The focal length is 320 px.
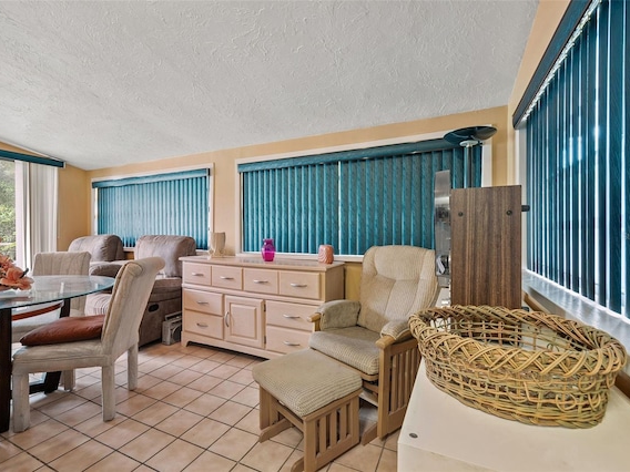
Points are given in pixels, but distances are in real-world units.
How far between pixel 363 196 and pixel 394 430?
72.7 inches

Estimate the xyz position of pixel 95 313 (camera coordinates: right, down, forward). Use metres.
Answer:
(-2.15, 0.76, 3.04)

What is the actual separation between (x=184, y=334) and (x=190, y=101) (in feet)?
7.37

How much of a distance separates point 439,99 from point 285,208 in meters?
1.73

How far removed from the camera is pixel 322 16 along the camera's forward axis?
69.1 inches

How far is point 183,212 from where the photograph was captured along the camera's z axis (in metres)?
4.07

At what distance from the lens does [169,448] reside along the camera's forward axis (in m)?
1.70

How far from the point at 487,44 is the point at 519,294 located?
1.54m

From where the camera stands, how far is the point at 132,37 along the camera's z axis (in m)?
2.02

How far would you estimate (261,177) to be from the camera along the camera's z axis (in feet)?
11.4

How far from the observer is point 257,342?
2806mm

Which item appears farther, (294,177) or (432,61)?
(294,177)

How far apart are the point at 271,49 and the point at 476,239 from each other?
1.76 m

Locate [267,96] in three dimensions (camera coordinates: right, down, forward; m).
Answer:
(-0.39, -1.14, 2.57)

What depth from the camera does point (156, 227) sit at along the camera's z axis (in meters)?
4.29

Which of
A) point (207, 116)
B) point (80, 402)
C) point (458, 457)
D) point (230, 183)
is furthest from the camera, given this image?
point (230, 183)

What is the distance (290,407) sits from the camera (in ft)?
4.96

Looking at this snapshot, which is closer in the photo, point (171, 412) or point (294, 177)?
point (171, 412)

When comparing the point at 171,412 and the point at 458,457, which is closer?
the point at 458,457

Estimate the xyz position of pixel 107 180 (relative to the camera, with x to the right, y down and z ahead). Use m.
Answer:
(-3.11, -0.84, 4.63)

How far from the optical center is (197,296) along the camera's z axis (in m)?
3.15

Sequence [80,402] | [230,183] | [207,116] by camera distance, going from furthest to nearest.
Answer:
1. [230,183]
2. [207,116]
3. [80,402]

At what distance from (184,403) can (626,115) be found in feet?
8.58
